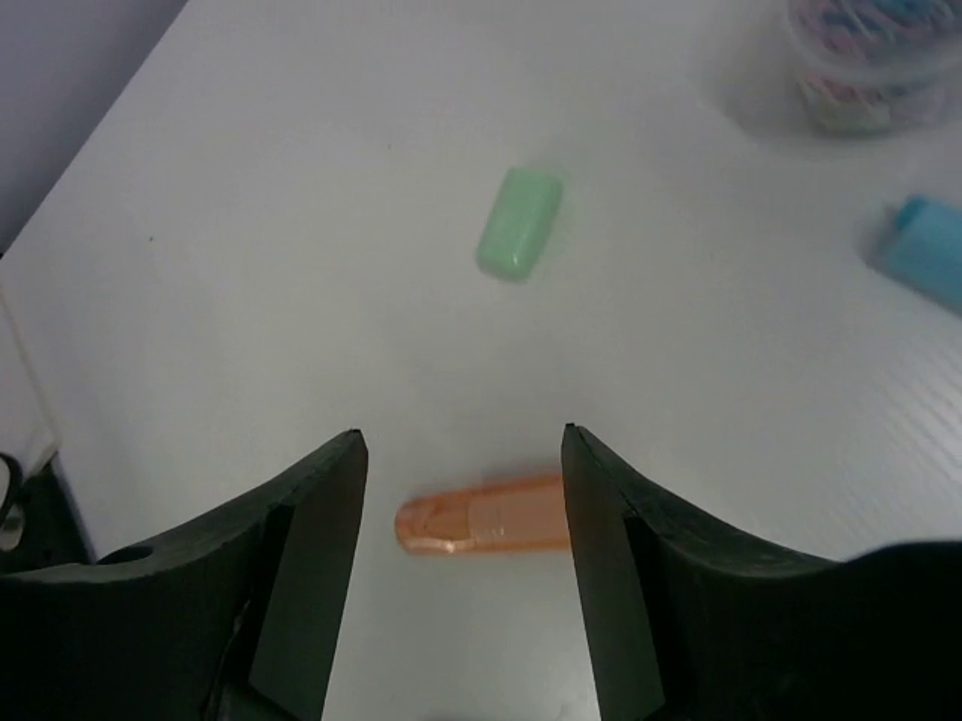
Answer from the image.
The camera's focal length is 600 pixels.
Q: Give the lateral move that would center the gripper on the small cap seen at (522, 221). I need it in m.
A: 0.021 meters right.
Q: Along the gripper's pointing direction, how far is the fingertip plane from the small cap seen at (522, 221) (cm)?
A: Approx. 11.5 centimeters.
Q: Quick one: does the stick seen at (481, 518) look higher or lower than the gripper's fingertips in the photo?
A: Lower.
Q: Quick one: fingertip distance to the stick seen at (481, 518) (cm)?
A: Approx. 8.5 centimeters.
